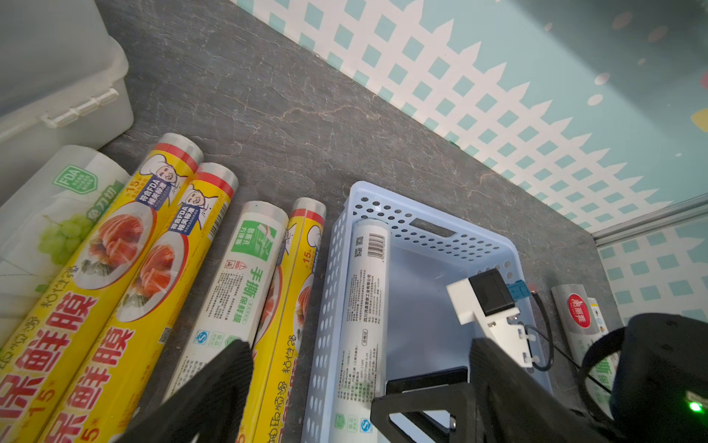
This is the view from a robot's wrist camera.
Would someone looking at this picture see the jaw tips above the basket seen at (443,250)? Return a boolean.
false
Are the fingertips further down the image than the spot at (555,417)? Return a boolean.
false
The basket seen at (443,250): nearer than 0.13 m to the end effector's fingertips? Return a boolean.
false
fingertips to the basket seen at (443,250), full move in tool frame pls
0.125 m right / 0.114 m down / 0.233 m forward
